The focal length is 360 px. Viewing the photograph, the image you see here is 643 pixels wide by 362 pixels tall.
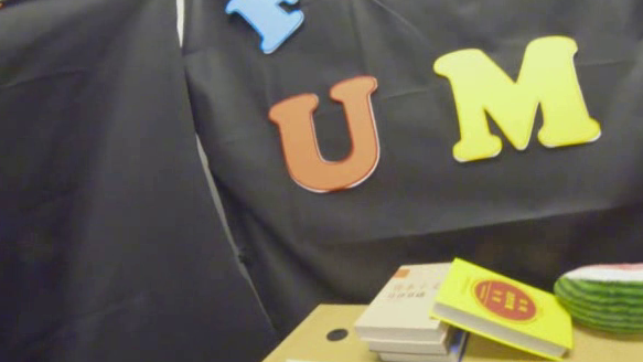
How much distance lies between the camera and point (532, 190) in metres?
0.696

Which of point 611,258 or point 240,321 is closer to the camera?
point 611,258

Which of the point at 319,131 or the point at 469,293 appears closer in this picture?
the point at 469,293

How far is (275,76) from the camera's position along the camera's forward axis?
0.975 m

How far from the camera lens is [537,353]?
0.442 metres

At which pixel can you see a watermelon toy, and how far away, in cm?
(631, 297), 38.0 cm

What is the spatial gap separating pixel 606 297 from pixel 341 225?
66.8 centimetres

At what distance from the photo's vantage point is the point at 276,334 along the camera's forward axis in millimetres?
1142

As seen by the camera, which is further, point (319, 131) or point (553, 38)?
point (319, 131)

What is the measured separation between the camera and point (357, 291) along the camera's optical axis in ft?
3.122

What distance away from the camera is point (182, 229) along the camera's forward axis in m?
0.973

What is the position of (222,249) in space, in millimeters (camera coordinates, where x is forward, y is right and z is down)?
(1068, -320, 233)

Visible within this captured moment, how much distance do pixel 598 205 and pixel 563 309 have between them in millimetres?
301

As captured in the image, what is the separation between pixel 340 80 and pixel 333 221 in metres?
0.423

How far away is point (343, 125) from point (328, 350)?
2.025 ft

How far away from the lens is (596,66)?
577 millimetres

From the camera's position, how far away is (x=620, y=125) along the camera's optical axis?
56.6cm

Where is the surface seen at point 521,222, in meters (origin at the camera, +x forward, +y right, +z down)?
(0.711, 0.449, 0.102)
